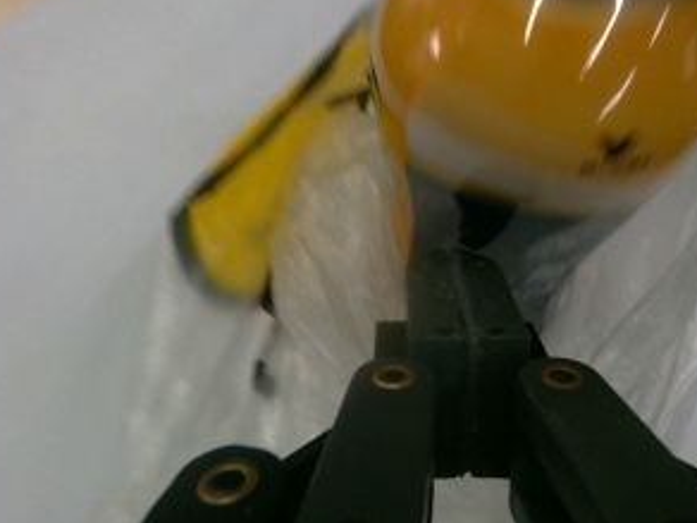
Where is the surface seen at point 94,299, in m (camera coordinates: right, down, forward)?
(-0.096, 0.015, 0.207)

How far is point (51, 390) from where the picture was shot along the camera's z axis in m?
0.190

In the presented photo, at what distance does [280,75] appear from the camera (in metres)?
0.265

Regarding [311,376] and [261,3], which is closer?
[311,376]

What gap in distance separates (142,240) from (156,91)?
85 mm

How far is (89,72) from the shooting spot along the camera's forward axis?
0.269 meters

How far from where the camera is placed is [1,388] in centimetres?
19.2

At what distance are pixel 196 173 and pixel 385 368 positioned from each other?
18.3 cm

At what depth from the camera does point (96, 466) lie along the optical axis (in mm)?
177

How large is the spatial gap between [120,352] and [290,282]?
0.065 metres

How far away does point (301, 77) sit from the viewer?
260 millimetres

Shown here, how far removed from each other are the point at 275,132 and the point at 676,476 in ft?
0.680

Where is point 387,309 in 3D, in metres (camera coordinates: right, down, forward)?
(0.015, 0.018, 0.192)

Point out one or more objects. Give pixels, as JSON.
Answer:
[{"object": "bottle", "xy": [550, 82]}]

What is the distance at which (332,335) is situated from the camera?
0.192 metres

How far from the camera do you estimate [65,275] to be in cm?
21.2

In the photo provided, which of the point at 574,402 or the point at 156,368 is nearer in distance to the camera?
the point at 574,402
